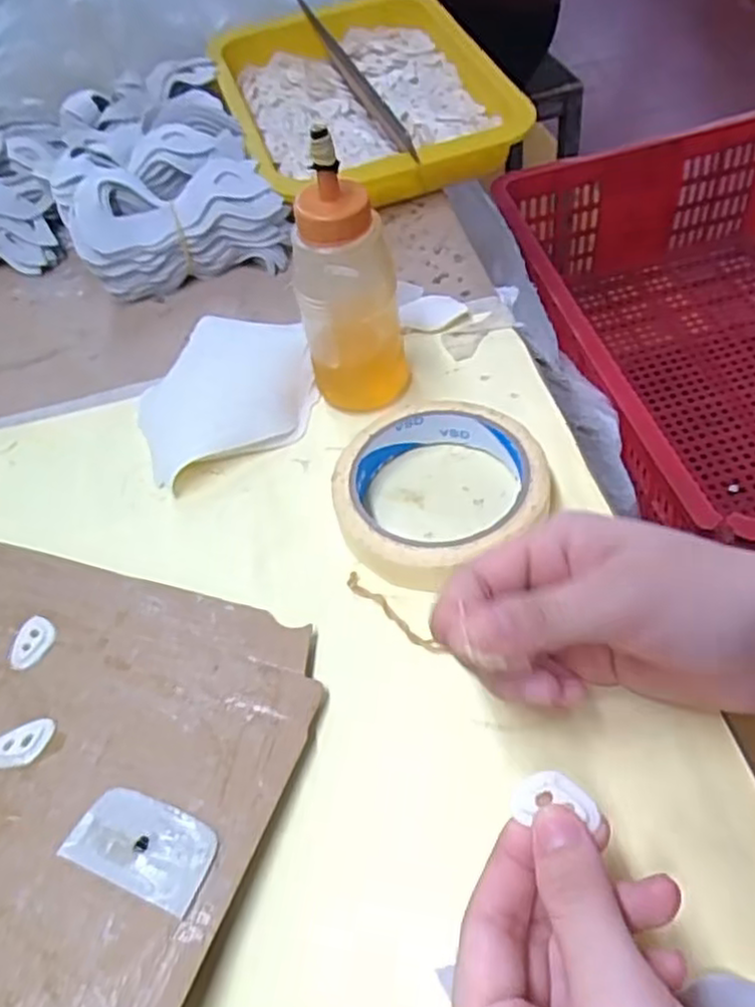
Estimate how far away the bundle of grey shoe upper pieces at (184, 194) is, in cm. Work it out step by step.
Opposite edges: (128, 75), (196, 277)
True span ≈ 15.7 cm
Span in the image = √((196 − 128)² + (277 − 75)²) = 213 px
Focal length ≈ 740 px
Distance = focal length × true span / span in the image = 740 × 15.7 / 213 = 54.5 cm
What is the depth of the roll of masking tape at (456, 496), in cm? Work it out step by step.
Opposite edges: (348, 547), (524, 427)
True span ≈ 10.0 cm
Span in the image = √((524 − 348)² + (547 − 427)²) = 213 px
Distance = focal length × true span / span in the image = 740 × 10.0 / 213 = 34.7 cm
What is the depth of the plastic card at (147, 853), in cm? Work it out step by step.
Opposite edges: (82, 816), (204, 880)
True span ≈ 4.8 cm
Span in the image = √((204 − 82)² + (880 − 816)²) = 138 px
Distance = focal length × true span / span in the image = 740 × 4.8 / 138 = 25.7 cm
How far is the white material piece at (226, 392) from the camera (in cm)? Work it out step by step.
Opposite edges: (138, 402), (314, 402)
True span ≈ 9.9 cm
Span in the image = 314 − 138 = 176 px
Distance = focal length × true span / span in the image = 740 × 9.9 / 176 = 41.6 cm
